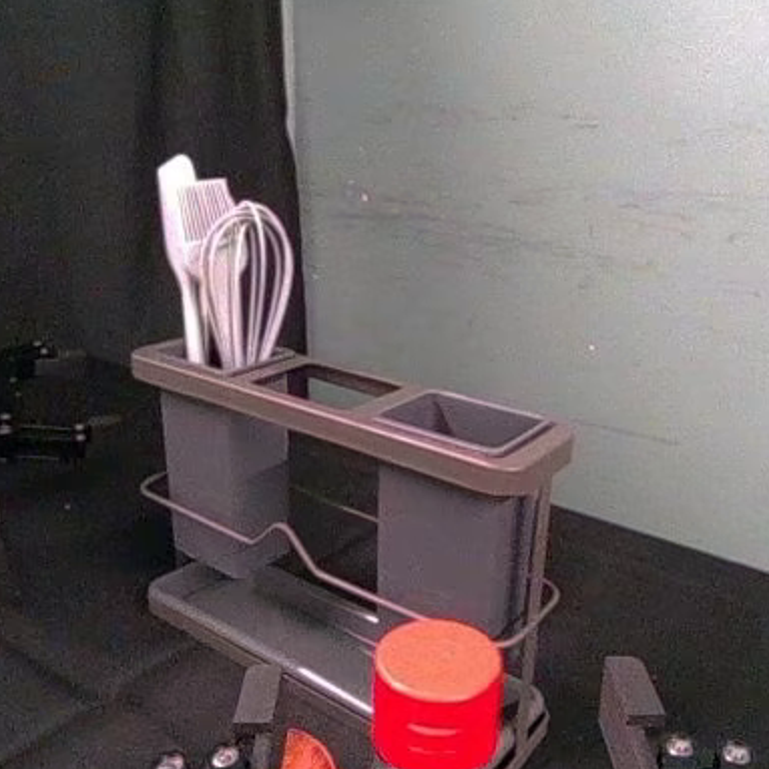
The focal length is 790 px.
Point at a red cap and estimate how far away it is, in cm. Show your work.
Location: (438, 669)
Edge pixels: (374, 700), (500, 700)
Size in pixels = 500 − 374 = 126 px
Physical size ≈ 2.7 cm
Distance = focal length × physical size ÷ size in pixels = 790 × 2.7 ÷ 126 = 16.9 cm
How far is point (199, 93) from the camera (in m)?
0.958
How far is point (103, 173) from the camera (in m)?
0.936
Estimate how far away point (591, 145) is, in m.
0.815
